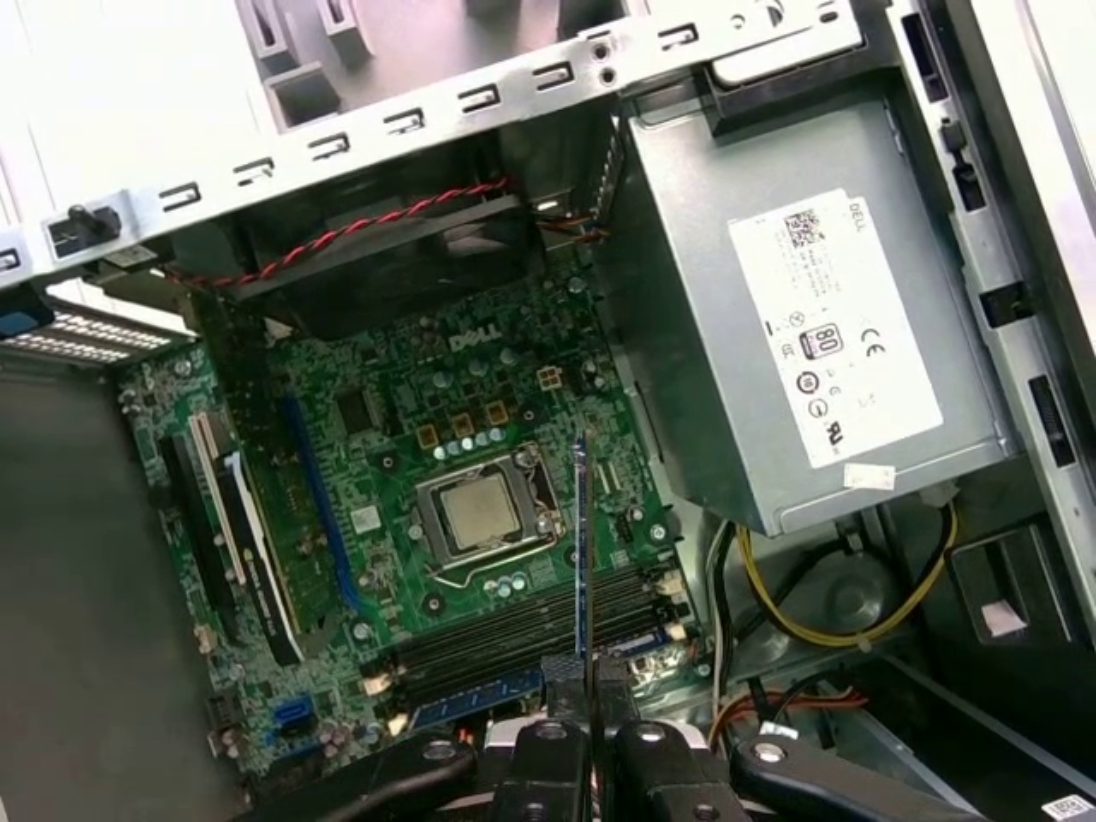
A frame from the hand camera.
[request] How broad is the processor socket seen at <488, 512>? No need to be exact. Say it as you would aloud.
[reply] Seven centimetres.
[request] distance camera the motherboard seen at <363, 495>
No need to be exact. Say it as you would aloud.
[reply] Thirty-four centimetres.
